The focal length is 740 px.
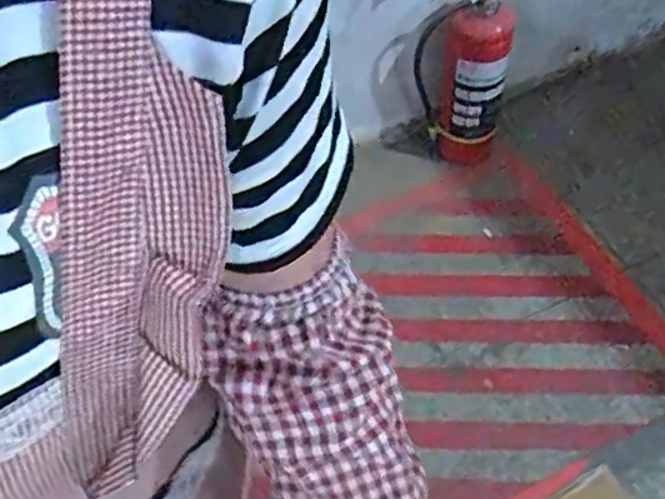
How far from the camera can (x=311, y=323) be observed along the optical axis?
38.3cm

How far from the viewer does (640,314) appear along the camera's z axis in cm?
148.4

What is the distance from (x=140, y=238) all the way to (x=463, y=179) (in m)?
1.576

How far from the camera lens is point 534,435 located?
1380mm

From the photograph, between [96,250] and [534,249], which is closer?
[96,250]

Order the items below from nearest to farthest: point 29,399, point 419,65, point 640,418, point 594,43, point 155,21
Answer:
point 155,21 → point 29,399 → point 640,418 → point 419,65 → point 594,43

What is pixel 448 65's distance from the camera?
160.4 cm

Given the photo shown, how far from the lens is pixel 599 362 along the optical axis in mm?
1470

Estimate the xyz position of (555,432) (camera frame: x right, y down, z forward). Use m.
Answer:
(0.416, 0.340, 1.381)

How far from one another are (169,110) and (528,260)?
1.525 m

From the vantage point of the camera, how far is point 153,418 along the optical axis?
27.4 centimetres

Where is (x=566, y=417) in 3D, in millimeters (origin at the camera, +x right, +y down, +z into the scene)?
(443, 316, 1397)

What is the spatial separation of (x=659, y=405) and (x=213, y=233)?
1.359 metres

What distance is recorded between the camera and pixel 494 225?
1.707 meters

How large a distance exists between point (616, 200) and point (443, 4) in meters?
0.708

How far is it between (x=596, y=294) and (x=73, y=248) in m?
1.477

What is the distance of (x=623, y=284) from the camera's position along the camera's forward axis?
1567mm

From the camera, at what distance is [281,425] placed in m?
0.409

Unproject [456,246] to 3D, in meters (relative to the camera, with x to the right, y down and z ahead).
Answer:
(0.293, -0.006, 1.734)

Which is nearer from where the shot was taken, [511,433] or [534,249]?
[511,433]

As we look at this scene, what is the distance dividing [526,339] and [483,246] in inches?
10.28

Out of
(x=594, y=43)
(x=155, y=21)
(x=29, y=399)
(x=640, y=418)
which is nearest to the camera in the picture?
(x=155, y=21)

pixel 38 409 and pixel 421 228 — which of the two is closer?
pixel 38 409
